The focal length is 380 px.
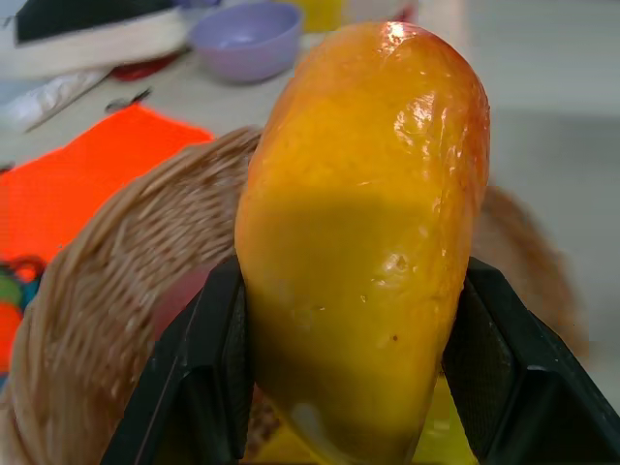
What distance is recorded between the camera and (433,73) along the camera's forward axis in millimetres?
77

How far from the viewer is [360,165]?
0.068 metres

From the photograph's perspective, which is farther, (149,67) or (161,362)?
(149,67)

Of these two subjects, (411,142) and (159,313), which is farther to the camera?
(159,313)

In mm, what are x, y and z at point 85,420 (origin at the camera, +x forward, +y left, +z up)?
(139, 82, -69)

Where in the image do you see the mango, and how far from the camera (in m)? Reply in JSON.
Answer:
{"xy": [364, 242], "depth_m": 0.066}

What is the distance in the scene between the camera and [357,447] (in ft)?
0.229

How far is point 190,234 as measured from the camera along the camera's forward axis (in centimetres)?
21.6

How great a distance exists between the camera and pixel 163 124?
0.391m

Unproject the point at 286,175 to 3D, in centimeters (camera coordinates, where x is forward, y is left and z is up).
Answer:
(7.1, 0.4, 1.1)

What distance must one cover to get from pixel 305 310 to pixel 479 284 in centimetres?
3.5

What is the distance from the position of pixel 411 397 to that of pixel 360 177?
1.57 inches

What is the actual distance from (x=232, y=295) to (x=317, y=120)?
0.037 m

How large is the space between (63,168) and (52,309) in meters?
0.264

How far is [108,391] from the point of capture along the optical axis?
162 millimetres

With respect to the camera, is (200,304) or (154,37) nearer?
(200,304)

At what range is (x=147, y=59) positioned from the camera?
1.522 ft

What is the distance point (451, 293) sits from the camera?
0.230 ft
